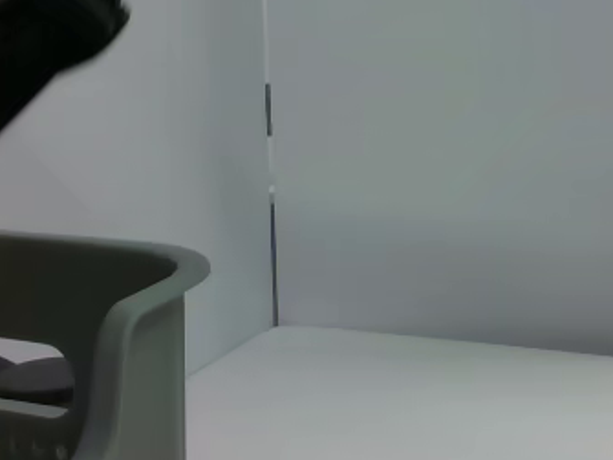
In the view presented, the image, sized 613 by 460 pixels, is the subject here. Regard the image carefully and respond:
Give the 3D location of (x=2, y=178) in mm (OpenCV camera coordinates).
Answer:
(-170, -29, 626)

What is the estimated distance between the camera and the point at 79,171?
0.691m

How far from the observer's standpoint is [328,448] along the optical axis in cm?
67.3

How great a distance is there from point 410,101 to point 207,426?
31.3 centimetres

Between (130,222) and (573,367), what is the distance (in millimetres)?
329

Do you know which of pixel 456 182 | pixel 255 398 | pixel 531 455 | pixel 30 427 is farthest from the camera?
pixel 456 182

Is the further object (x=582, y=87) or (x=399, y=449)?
(x=582, y=87)

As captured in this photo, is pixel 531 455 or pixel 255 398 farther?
pixel 255 398

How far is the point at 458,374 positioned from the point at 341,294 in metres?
0.161

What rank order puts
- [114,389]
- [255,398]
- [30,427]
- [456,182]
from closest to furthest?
[114,389] → [30,427] → [255,398] → [456,182]

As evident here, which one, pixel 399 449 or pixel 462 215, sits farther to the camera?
pixel 462 215

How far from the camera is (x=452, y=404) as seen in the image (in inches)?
28.89

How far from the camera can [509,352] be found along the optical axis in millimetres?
840

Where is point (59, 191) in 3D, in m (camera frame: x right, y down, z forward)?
(-0.149, -0.023, 0.672)

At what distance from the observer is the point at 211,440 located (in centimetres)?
69.0

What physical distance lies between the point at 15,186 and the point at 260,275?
1.047ft

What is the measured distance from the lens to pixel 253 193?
2.963 ft

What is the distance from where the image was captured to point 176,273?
1.055 feet

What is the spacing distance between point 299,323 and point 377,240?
100mm

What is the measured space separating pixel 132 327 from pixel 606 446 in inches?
17.64

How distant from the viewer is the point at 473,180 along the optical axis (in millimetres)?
869

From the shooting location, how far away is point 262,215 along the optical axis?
0.918m

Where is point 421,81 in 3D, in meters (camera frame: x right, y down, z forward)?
(0.090, -0.116, 0.869)
